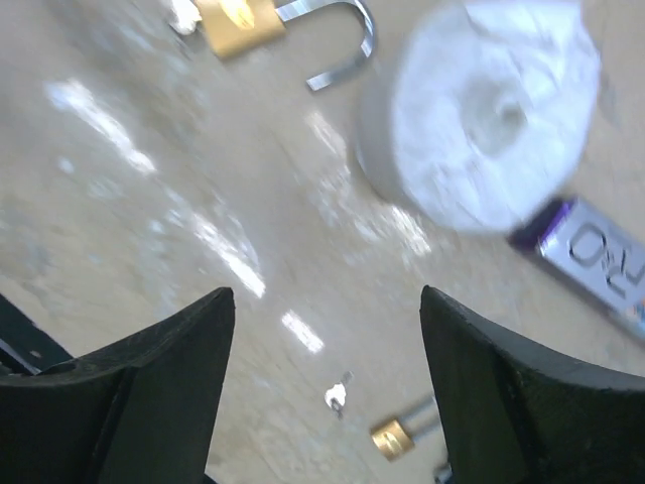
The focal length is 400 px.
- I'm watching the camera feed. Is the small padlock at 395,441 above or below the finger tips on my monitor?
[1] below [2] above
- [1] below
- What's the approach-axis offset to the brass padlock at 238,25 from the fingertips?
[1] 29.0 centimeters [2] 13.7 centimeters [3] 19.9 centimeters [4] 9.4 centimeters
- [3] 19.9 centimeters
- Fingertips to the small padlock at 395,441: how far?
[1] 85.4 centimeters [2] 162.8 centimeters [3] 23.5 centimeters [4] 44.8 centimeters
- [3] 23.5 centimeters
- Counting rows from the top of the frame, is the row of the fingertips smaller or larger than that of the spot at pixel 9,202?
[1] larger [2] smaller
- [1] larger
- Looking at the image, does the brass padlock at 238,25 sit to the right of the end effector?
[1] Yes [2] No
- [2] No
